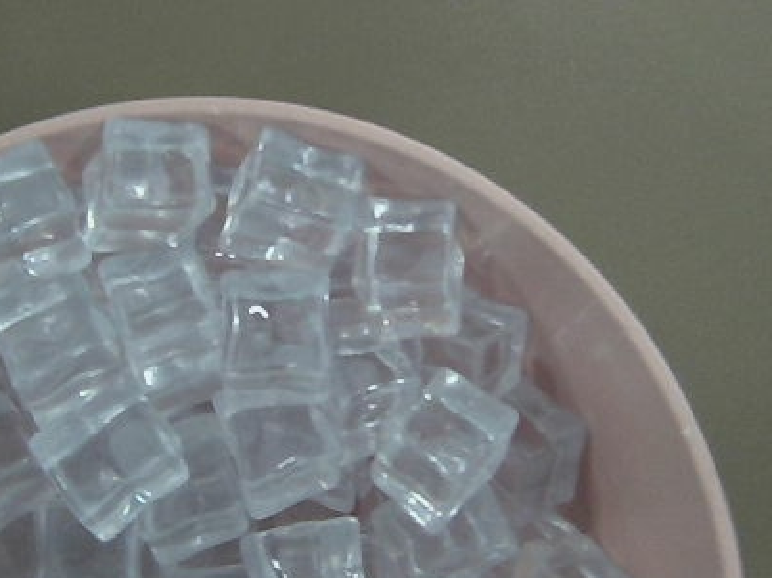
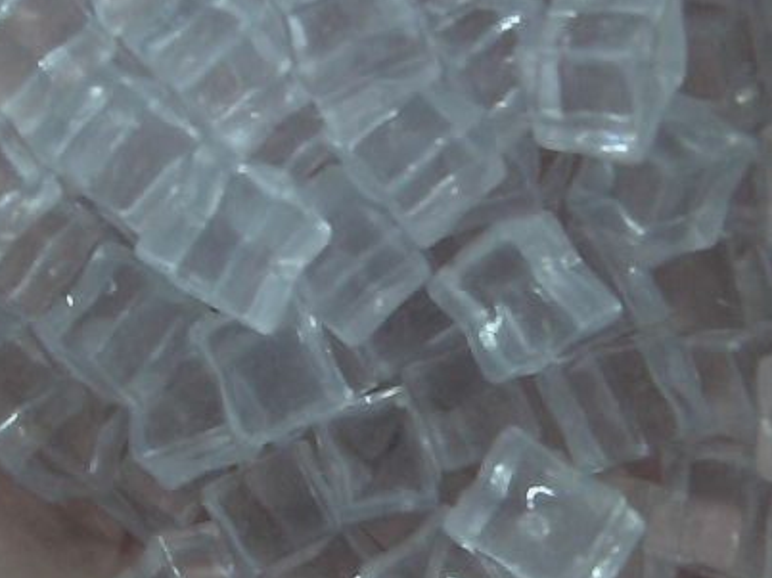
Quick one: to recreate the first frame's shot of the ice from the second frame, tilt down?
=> no
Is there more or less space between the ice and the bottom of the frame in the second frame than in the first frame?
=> more
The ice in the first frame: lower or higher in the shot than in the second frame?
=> lower
